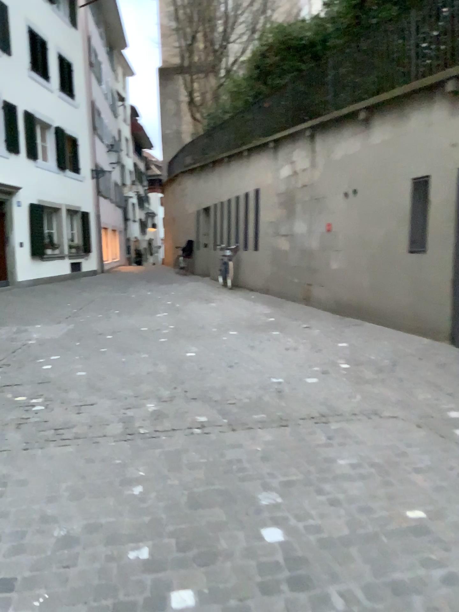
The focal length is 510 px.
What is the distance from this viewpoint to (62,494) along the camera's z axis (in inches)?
109

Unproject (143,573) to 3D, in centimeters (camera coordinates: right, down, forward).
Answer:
(-34, 111, 205)

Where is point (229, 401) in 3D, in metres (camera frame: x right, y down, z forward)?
(0.01, 0.86, 4.23)

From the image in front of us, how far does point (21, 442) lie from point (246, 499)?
1.85 meters

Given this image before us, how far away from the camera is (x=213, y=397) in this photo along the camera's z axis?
4.38 metres

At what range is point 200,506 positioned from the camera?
99.7 inches

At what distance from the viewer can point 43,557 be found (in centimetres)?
219

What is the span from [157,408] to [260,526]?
1.96 metres

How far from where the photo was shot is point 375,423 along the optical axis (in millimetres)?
3553

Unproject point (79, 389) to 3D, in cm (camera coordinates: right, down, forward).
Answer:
(-142, 86, 480)

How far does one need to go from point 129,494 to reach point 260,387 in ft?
6.82

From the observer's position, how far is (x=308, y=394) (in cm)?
433

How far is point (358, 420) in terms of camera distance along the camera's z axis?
3.62 meters

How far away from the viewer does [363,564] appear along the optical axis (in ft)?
6.66

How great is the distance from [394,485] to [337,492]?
12.3 inches

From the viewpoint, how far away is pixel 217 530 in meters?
2.31

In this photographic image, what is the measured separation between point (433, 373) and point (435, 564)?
119 inches
